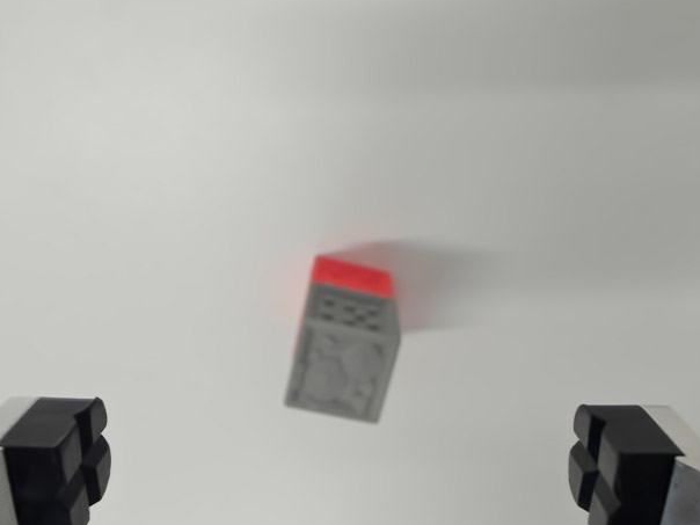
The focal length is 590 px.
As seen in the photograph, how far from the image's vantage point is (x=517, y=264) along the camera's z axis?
402 millimetres

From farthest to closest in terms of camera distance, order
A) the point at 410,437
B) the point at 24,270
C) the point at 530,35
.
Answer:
1. the point at 410,437
2. the point at 24,270
3. the point at 530,35

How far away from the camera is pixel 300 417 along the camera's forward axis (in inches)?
17.65

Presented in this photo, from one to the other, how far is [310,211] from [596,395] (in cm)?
25.1

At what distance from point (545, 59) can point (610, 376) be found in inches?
9.03

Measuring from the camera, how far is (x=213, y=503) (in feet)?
1.57

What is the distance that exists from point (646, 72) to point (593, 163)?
6.0 centimetres

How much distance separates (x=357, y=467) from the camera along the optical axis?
18.22 inches

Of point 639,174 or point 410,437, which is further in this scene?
point 410,437

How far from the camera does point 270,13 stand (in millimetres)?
352

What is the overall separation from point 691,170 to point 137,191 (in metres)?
0.36

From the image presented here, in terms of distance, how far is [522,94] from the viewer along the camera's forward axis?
364 millimetres

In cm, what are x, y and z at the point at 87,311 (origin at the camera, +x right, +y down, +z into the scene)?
(-18.8, 3.5, 42.3)

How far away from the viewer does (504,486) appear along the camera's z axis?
46.5 centimetres

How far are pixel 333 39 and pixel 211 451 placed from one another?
0.32 metres

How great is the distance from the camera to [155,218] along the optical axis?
0.40m

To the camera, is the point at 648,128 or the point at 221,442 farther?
the point at 221,442

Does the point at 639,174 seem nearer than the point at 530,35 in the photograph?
No

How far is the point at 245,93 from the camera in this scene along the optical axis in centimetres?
36.8

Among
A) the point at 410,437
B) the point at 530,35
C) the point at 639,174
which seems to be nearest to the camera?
the point at 530,35

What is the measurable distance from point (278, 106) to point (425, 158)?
9.9 centimetres

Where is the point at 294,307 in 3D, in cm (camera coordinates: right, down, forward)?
(-3.9, 3.2, 41.7)

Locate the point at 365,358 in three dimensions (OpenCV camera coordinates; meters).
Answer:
(0.008, 0.051, 0.312)
